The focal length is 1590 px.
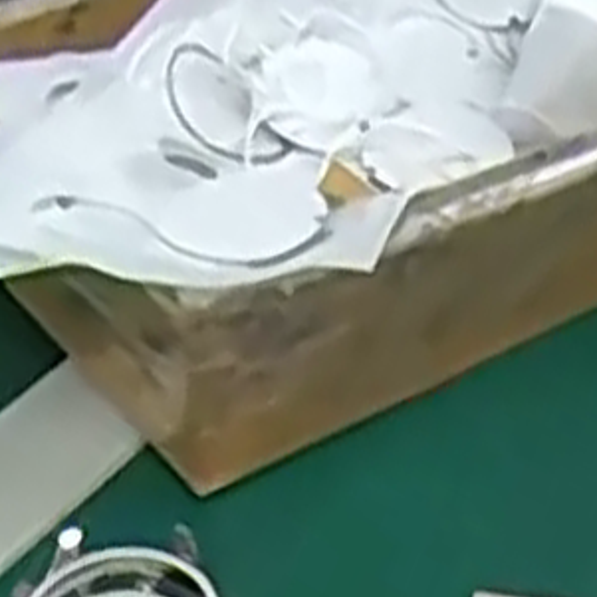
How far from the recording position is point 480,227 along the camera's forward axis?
0.389 meters

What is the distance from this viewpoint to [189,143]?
42.7cm

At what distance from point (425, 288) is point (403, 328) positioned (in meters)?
0.012

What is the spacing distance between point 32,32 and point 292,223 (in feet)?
0.497

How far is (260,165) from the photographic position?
0.429 meters

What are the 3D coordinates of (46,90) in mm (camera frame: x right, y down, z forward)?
(-72, -60, 459)

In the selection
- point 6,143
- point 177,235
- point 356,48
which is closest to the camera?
point 177,235

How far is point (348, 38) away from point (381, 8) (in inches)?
0.89

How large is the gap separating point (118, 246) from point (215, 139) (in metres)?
0.063

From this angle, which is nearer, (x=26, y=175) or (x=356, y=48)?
(x=26, y=175)

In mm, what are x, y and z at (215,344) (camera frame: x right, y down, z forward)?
(-19, 11, 370)

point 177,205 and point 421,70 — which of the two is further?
point 421,70

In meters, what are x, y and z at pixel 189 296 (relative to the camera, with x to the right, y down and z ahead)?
(-0.025, 0.000, 0.361)

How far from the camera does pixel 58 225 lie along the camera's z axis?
0.381 m

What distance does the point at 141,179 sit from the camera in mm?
413

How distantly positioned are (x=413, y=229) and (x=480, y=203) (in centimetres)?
2.0

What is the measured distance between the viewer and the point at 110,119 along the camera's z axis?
0.431 m

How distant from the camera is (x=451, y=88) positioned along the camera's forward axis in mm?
467

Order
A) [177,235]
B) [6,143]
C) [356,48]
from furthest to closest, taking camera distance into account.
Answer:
[356,48]
[6,143]
[177,235]

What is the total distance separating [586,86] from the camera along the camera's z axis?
436 millimetres

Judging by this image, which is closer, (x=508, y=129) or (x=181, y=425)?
(x=181, y=425)

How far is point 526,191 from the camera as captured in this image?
39.7 cm

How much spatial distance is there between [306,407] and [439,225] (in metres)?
0.055
